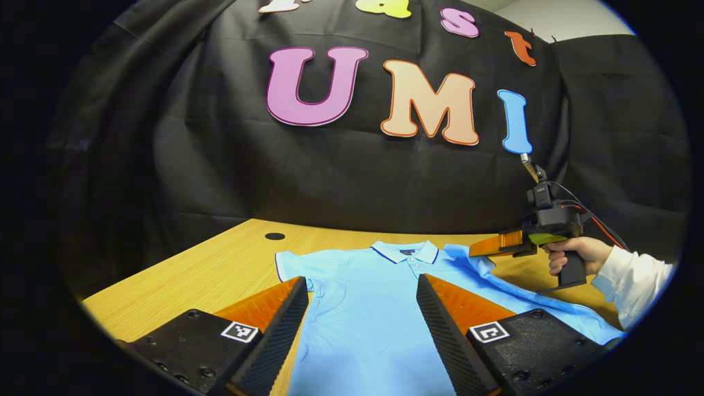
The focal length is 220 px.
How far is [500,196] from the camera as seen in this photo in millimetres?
632

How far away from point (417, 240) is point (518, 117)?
627mm

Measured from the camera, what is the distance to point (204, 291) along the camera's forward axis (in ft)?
0.79

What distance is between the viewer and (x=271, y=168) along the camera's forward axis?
629 millimetres

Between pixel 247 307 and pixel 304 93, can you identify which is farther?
pixel 304 93

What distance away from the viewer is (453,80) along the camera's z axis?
56.9cm

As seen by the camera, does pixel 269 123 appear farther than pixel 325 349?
Yes

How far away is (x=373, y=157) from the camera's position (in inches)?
24.38

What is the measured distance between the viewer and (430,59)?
55.8 cm

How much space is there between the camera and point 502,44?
52.3 cm

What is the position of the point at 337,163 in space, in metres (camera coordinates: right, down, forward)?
(-0.041, -0.111, 0.625)

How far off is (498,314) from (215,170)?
77.7 centimetres

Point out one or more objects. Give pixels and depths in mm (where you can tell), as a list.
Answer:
- light blue polo shirt (366, 326): 227 mm
- wooden table (201, 278): 274 mm
- white sleeve (630, 278)

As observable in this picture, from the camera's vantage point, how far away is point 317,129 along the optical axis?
607mm

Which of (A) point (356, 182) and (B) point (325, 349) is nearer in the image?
(B) point (325, 349)

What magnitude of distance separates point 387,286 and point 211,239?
16.36 inches

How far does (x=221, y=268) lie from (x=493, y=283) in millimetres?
470

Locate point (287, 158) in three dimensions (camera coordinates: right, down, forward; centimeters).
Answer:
(-19.4, -13.1, 62.4)
